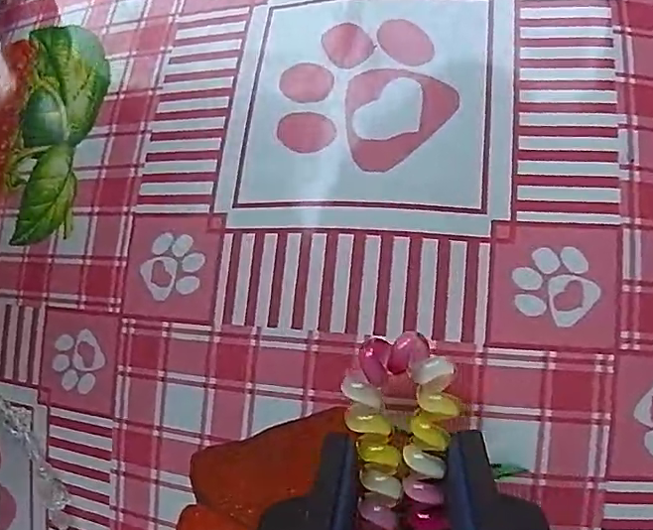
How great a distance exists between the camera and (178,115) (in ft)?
0.570

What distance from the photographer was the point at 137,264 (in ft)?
0.547

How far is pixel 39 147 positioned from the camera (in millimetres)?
189

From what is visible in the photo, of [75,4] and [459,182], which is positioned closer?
[459,182]

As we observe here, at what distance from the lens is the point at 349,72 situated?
15.8 cm

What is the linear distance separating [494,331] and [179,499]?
91 mm

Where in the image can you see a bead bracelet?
[405,496]

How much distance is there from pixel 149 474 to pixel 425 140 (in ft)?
0.372

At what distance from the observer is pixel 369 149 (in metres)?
0.151

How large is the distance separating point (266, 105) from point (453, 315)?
77mm

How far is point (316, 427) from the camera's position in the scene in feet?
0.460

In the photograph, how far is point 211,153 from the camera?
167 millimetres

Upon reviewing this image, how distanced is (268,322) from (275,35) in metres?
0.083

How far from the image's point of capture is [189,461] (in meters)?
0.150

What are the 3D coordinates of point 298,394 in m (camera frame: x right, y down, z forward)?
(-0.007, 0.031, 0.144)

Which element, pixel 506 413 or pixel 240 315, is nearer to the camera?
pixel 506 413

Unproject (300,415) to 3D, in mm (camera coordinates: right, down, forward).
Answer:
(-7, 36, 143)

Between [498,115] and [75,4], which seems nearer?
[498,115]
